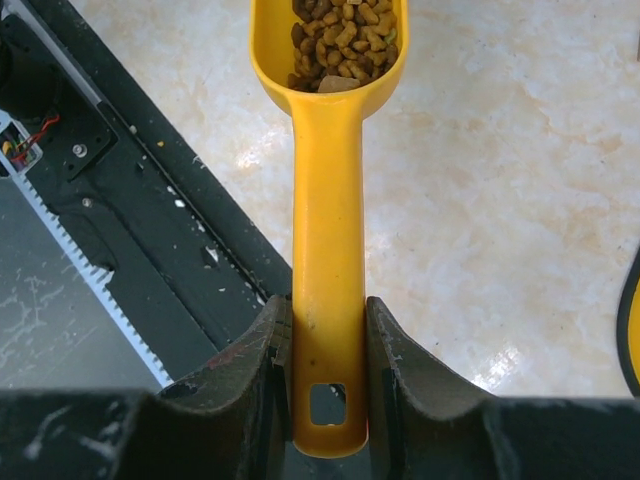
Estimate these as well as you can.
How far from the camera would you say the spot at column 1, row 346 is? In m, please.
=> 0.456 metres
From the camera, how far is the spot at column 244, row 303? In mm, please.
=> 408 millimetres
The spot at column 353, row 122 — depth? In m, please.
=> 0.138 metres
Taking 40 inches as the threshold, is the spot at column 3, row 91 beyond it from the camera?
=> nope
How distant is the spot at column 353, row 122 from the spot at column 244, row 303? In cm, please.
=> 29.7 centimetres
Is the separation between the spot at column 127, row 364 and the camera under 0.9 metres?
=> yep
